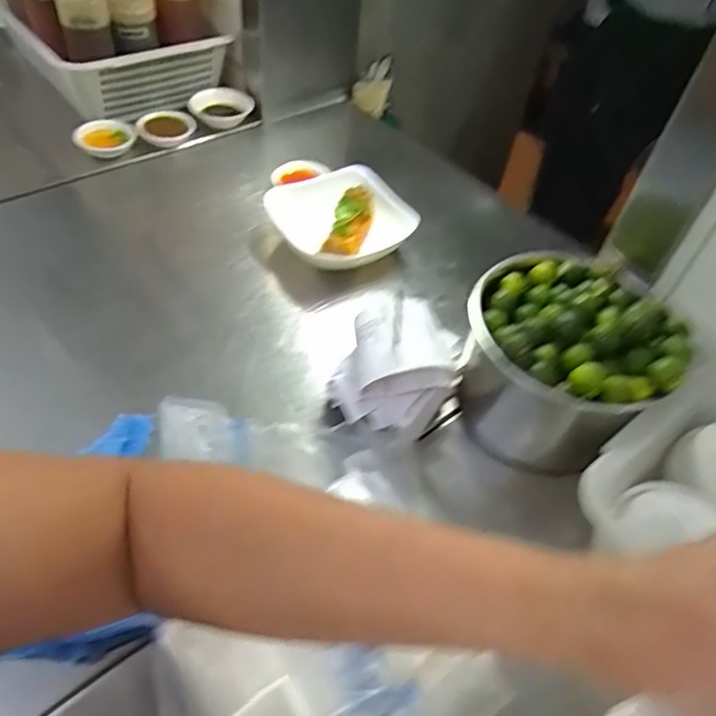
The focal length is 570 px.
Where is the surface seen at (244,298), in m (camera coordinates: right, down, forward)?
(-0.124, -0.065, 0.625)

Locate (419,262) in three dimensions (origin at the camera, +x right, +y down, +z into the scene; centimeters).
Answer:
(7.4, -11.6, 69.0)

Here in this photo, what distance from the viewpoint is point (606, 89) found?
126.5cm

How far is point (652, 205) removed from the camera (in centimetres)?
48.7

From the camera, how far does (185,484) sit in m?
0.246

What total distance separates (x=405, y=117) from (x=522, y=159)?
1.802 ft

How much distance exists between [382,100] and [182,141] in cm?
50.4

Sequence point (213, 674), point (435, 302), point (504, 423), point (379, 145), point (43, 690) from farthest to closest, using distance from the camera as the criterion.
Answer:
1. point (379, 145)
2. point (435, 302)
3. point (504, 423)
4. point (43, 690)
5. point (213, 674)

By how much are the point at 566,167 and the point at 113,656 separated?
1.390m

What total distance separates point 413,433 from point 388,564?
30.3 centimetres

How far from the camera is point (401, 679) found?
0.372 meters

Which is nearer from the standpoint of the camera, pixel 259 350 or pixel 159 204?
pixel 259 350

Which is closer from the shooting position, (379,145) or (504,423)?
(504,423)

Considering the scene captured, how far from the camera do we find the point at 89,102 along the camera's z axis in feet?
2.716

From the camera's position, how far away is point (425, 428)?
0.529m

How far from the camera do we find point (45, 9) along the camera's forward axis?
2.937 ft

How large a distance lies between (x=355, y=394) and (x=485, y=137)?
1.380 m

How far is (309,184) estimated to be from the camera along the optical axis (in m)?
0.716

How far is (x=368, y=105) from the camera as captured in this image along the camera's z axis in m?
1.161

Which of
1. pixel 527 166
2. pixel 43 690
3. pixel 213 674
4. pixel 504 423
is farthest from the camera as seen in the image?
pixel 527 166

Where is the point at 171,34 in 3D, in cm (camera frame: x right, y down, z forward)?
(-25.8, -44.8, 79.0)

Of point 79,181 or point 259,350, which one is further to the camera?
point 79,181

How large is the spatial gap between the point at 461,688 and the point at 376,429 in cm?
19.6
